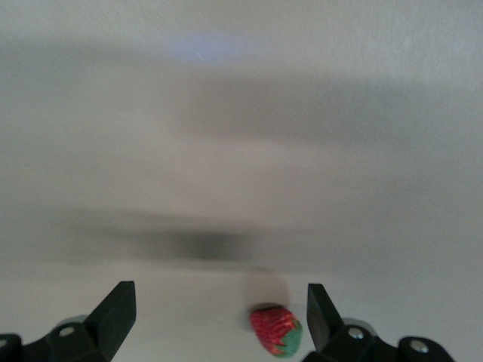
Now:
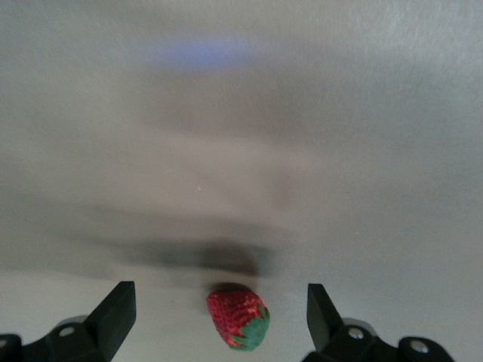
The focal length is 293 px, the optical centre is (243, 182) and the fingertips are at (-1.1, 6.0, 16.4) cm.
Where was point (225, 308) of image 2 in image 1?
[266, 324]
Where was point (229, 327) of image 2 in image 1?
[272, 339]
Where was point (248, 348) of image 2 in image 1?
[288, 354]
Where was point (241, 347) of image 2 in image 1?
[282, 354]
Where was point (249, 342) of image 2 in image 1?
[289, 350]
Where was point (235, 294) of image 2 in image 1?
[272, 312]
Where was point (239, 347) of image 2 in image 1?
[281, 354]
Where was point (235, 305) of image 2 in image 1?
[274, 320]
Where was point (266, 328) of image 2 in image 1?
[300, 337]
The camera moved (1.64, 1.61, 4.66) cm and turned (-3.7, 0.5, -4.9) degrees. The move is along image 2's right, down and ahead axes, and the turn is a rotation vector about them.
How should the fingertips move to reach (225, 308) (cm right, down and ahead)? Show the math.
Match in image 1: (266, 324)
Lens distortion: small
Without the rotation = (266, 324) rotated by (3.7, -0.5, 4.9) degrees = (252, 303)
Disparity in x = 252 - 225 = 27 px
Pixels from centre = 252 - 243 = 9 px
Depth = (focal length * move right - pixels from centre * move ahead) / disparity = (293 * 1.64 - 9 * 4.66) / 27 = (480.52 - 41.94) / 27 = 438.58 / 27 = 16.2 cm
Right of the camera = (x - centre x) * depth / focal length = (225 - 243) * 16.2 / 293 = -1.0 cm
Down from the camera = (y - centre y) * depth / focal length = (308 - 182) * 16.2 / 293 = 7.0 cm
From the fingertips = (right, down, depth) - fingertips = (-1.0, 7.0, 16.2) - (-1.1, 6.0, 16.4) = (0.1, 1.0, -0.2) cm
Between the fingers? maybe
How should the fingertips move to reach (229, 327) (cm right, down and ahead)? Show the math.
Match in image 1: (272, 339)
Lens distortion: small
Without the rotation = (272, 339) rotated by (3.7, -0.5, 4.9) degrees = (256, 317)
Disparity in x = 256 - 229 = 27 px
Pixels from centre = 256 - 243 = 13 px
Depth = (focal length * move right - pixels from centre * move ahead) / disparity = (293 * 1.64 - 13 * 4.66) / 27 = (480.52 - 60.58) / 27 = 419.94 / 27 = 15.6 cm
Right of the camera = (x - centre x) * depth / focal length = (229 - 243) * 15.6 / 293 = -0.7 cm
Down from the camera = (y - centre y) * depth / focal length = (327 - 182) * 15.6 / 293 = 7.7 cm
From the fingertips = (right, down, depth) - fingertips = (-0.7, 7.7, 15.6) - (-1.1, 6.0, 16.4) = (0.4, 1.7, -0.8) cm
Between the fingers? maybe
